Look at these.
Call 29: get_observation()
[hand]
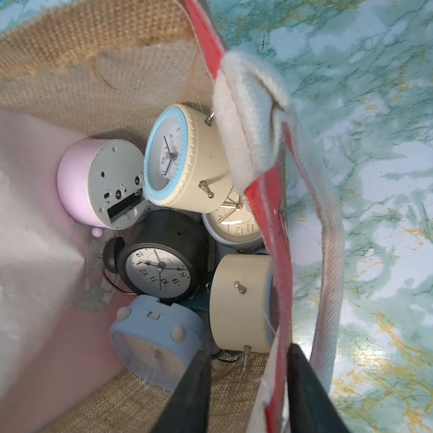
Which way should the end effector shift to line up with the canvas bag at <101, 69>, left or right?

Left.

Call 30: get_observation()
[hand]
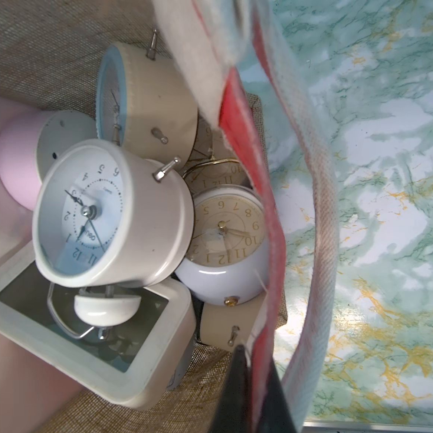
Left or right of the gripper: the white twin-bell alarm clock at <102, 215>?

Left.

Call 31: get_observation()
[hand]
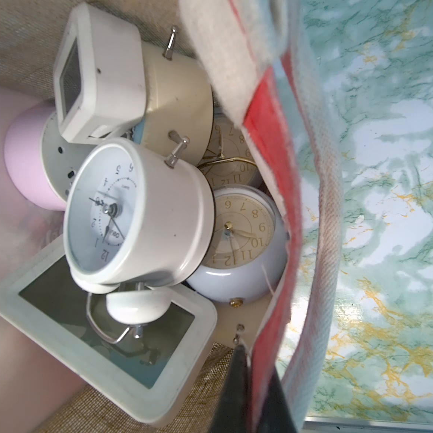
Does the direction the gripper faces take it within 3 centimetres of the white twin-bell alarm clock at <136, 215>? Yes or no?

No.

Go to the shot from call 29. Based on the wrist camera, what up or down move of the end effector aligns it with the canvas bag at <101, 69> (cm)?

9.6 centimetres up.

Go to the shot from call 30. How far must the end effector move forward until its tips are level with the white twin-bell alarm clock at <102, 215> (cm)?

~6.6 centimetres.

